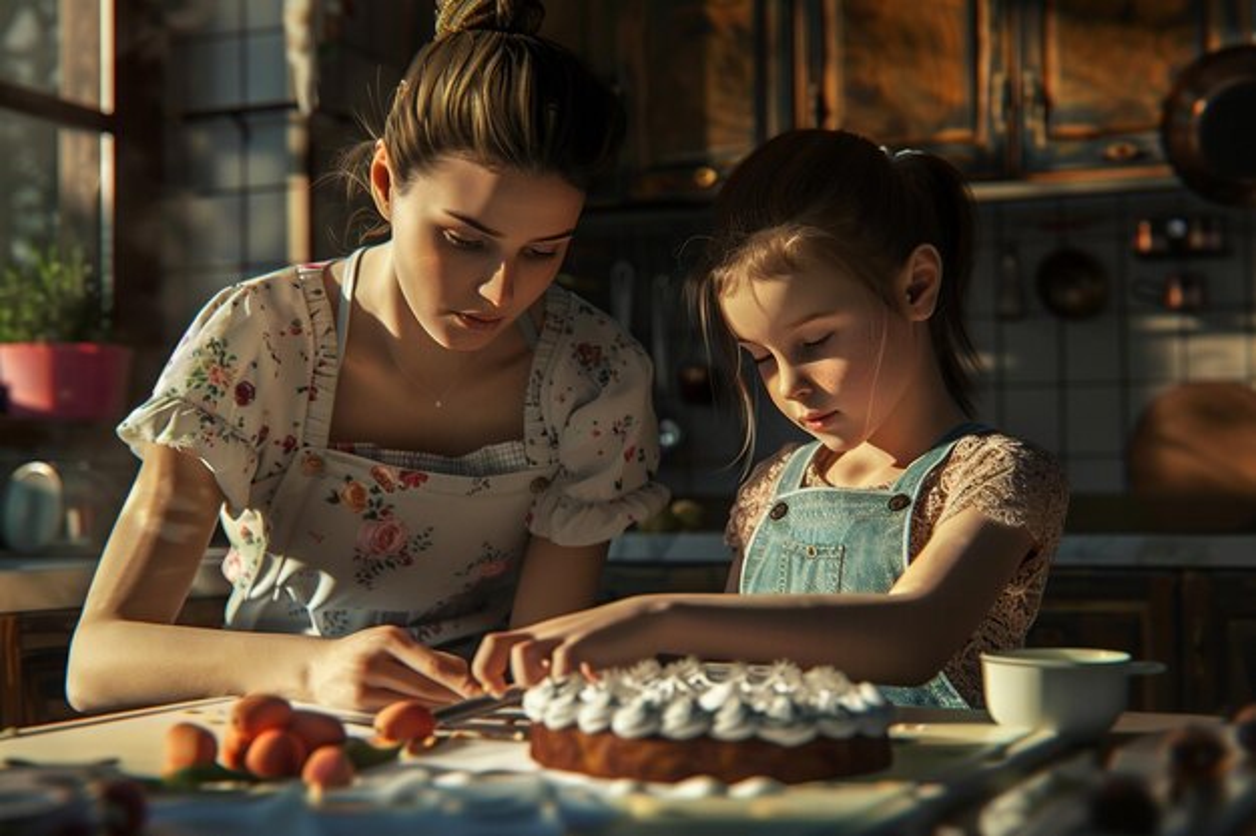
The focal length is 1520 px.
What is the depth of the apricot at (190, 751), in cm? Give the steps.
Opposite edges: (163, 748), (217, 748)
Physical size ≈ 2.7 cm
Size in pixels = 217 − 163 = 54 px
Depth = focal length × physical size ÷ size in pixels = 1520 × 2.7 ÷ 54 = 76.0 cm
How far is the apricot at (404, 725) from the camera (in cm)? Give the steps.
Opposite edges: (373, 723), (436, 723)
Physical size ≈ 3.4 cm
Size in pixels = 436 − 373 = 63 px
Depth = focal length × physical size ÷ size in pixels = 1520 × 3.4 ÷ 63 = 82.0 cm
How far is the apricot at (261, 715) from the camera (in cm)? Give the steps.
Opposite edges: (229, 723), (291, 704)
Physical size ≈ 3.2 cm
Size in pixels = √((291 − 229)² + (723 − 704)²) = 65 px
Depth = focal length × physical size ÷ size in pixels = 1520 × 3.2 ÷ 65 = 74.8 cm
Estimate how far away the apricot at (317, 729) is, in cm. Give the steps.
Opposite edges: (288, 727), (347, 735)
Physical size ≈ 3.1 cm
Size in pixels = √((347 − 288)² + (735 − 727)²) = 60 px
Depth = focal length × physical size ÷ size in pixels = 1520 × 3.1 ÷ 60 = 78.5 cm
